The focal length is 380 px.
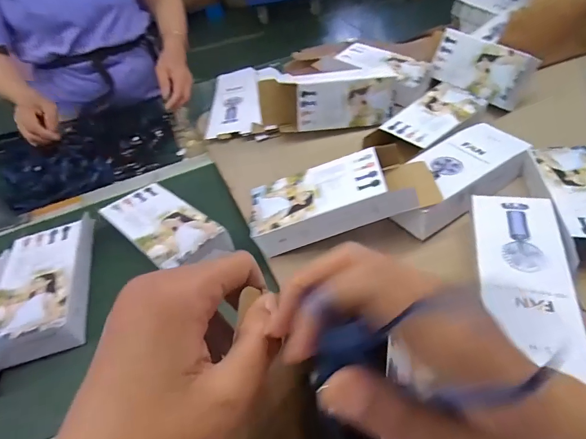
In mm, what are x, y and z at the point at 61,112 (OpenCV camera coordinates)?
(-582, -271, 984)

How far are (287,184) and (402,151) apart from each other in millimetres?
210

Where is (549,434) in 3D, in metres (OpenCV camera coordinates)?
(0.092, 0.077, 0.131)

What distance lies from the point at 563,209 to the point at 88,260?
0.678 metres

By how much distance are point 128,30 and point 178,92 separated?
228 millimetres

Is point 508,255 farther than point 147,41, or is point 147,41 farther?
point 147,41

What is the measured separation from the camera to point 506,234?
45.3cm

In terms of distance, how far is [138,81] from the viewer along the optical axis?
36.33 inches

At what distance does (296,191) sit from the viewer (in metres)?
0.529

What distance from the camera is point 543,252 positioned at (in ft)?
1.401

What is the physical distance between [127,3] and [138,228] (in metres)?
0.590

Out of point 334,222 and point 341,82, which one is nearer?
point 334,222

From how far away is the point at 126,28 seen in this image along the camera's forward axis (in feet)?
2.879

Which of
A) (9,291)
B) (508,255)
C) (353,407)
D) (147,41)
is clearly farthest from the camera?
(147,41)

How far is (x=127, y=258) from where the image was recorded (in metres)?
0.667

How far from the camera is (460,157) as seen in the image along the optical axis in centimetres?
56.3

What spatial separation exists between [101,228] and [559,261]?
26.08 inches

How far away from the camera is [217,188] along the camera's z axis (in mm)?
722

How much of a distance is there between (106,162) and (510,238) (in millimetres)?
734

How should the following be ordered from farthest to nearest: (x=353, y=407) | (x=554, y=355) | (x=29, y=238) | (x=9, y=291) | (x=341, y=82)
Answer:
(x=341, y=82)
(x=29, y=238)
(x=9, y=291)
(x=554, y=355)
(x=353, y=407)

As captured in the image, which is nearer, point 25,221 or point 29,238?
point 29,238

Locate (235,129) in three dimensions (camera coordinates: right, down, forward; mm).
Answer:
(-115, -182, 767)

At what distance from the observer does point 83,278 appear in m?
0.571
